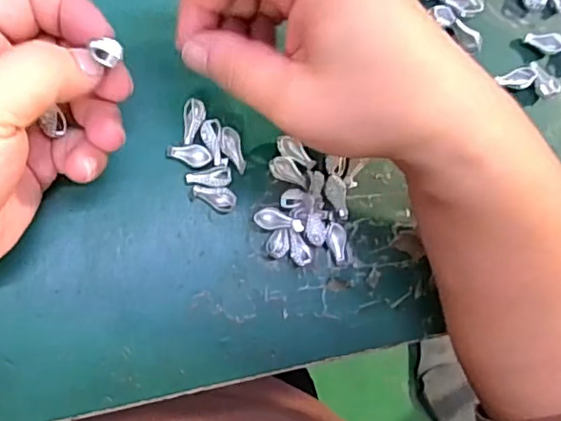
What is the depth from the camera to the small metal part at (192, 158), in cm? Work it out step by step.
Edges: (170, 146), (208, 164)
Actual size across the view ~ 2.0 cm
Size in pixels = sqrt((208 - 170)**2 + (164 - 146)**2) = 42 px
Focal length ~ 570 px
Distance from the camera = focal length * actual size / size in pixels = 570 * 2.0 / 42 = 27.1 cm
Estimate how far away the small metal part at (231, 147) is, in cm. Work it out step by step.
Edges: (230, 126), (240, 174)
Actual size across the view ~ 2.3 cm
Size in pixels = sqrt((240 - 230)**2 + (174 - 126)**2) = 49 px
Distance from the camera = focal length * actual size / size in pixels = 570 * 2.3 / 49 = 26.8 cm
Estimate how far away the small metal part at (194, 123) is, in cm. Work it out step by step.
Edges: (192, 97), (192, 144)
Actual size across the view ~ 2.2 cm
Size in pixels = 144 - 97 = 47 px
Distance from the camera = focal length * actual size / size in pixels = 570 * 2.2 / 47 = 26.7 cm
